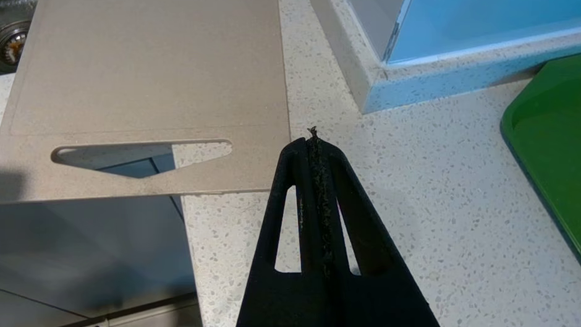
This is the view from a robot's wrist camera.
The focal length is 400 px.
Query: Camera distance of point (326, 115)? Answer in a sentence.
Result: Point (326, 115) lies at roughly 369 mm from the camera.
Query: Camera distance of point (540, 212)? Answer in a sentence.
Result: Point (540, 212) lies at roughly 340 mm from the camera.
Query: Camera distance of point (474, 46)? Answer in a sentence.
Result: Point (474, 46) lies at roughly 356 mm from the camera.
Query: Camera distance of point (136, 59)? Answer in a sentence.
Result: Point (136, 59) lies at roughly 383 mm from the camera.
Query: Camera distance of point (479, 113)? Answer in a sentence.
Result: Point (479, 113) lies at roughly 387 mm from the camera.
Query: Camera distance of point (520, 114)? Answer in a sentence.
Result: Point (520, 114) lies at roughly 383 mm from the camera.
